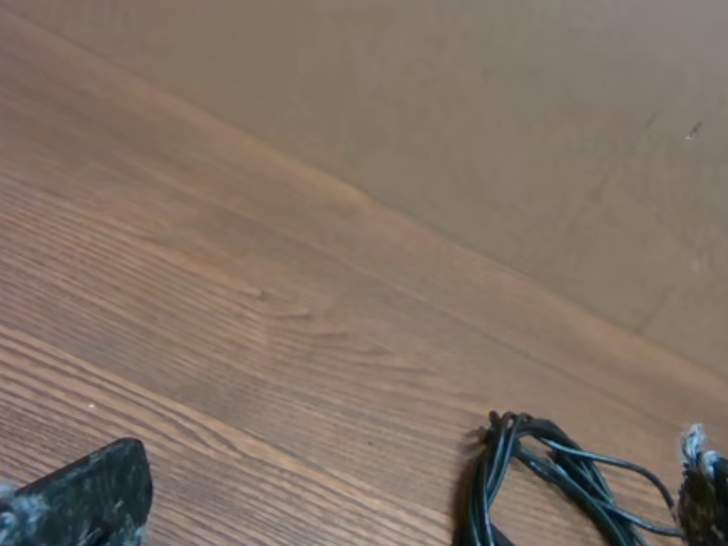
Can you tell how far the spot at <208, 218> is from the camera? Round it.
45 cm
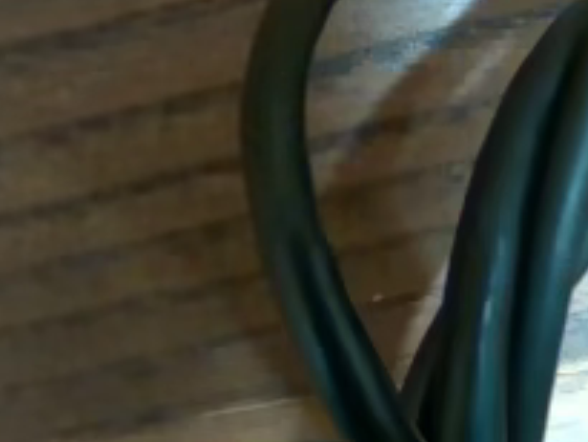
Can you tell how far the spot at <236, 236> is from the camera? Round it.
10 cm
